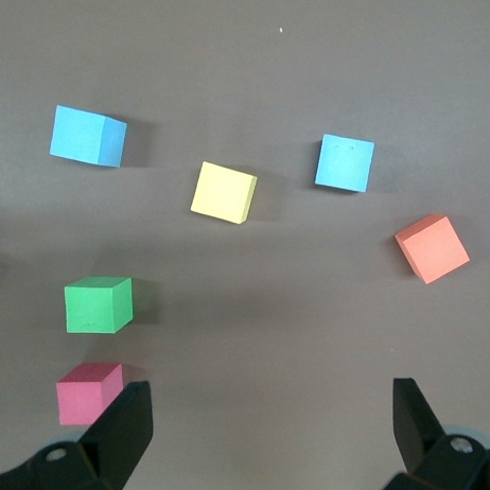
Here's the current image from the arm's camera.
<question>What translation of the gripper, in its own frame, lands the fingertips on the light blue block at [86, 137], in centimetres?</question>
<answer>Left by 23.9 centimeters / up by 14.0 centimeters / forward by 34.0 centimeters</answer>
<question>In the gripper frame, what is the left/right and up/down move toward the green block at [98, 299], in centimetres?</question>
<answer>Left by 23.7 centimeters / down by 5.8 centimeters</answer>
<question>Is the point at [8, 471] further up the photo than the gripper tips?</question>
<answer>No</answer>
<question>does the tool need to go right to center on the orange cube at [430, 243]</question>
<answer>Yes</answer>
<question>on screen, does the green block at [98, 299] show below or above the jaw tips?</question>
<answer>Above</answer>
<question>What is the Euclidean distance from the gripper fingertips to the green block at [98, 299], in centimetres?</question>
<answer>Roughly 42.0 centimeters</answer>
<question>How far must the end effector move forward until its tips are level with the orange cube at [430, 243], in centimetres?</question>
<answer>Roughly 33.4 centimeters</answer>
